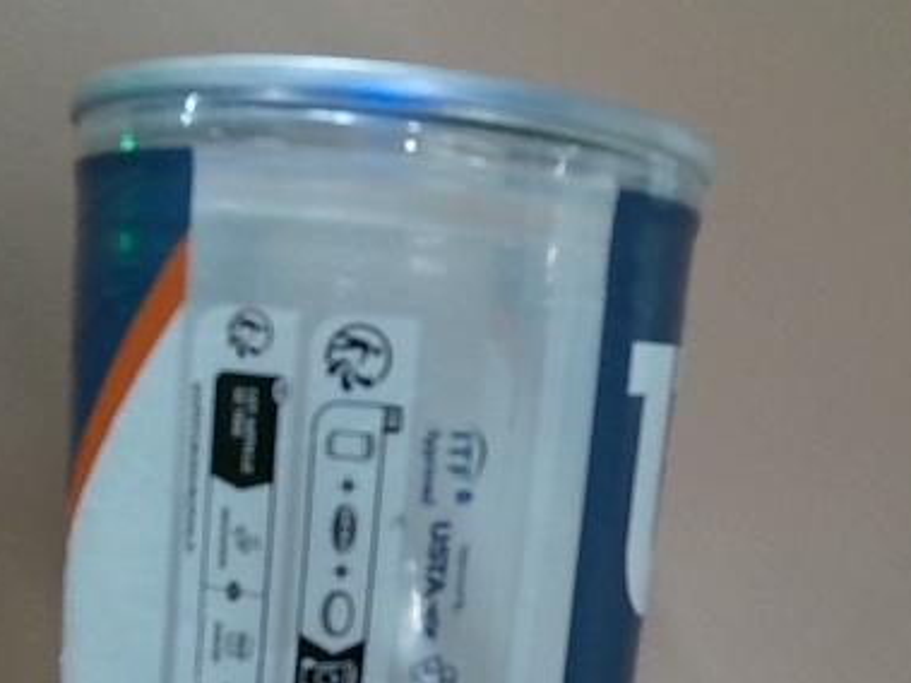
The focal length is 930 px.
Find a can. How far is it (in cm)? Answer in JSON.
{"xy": [385, 292], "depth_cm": 8.6}
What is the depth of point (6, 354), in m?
0.222
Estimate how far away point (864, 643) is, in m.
0.218
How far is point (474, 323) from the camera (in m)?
0.088
